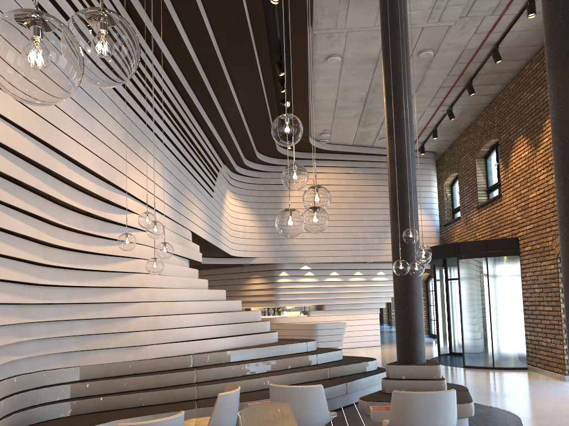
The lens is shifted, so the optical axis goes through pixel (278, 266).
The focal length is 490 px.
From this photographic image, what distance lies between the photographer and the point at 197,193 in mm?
9334

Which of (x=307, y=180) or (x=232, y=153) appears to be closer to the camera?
(x=307, y=180)

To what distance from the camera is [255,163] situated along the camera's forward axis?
46.1 ft

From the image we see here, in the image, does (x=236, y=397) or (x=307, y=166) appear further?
(x=307, y=166)

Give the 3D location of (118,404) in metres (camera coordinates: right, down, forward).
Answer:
(-1.86, 1.60, 5.66)

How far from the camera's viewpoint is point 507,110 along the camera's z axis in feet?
35.1

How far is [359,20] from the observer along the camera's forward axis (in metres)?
7.80

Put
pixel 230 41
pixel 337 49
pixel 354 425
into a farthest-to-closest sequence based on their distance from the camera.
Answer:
pixel 337 49
pixel 230 41
pixel 354 425

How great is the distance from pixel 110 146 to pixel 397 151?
12.0ft

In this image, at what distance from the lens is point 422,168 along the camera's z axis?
15302 millimetres

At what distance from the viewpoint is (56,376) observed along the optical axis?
538 cm

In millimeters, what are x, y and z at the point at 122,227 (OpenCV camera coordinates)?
(-1834, -449, 5749)

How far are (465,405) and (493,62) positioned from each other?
7.23 meters

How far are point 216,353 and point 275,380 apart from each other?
91 cm

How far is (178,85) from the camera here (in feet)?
26.8

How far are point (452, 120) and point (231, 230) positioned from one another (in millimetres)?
6490

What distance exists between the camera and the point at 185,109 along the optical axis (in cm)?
884

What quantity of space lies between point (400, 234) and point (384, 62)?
244 centimetres

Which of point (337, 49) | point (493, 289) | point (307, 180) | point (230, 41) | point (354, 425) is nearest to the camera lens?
point (307, 180)

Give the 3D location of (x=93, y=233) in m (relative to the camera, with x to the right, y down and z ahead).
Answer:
(-1.96, -0.35, 5.17)

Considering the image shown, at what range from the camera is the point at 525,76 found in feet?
32.1

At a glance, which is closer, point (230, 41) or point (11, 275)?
point (11, 275)

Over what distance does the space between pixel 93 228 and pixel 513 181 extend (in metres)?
8.94
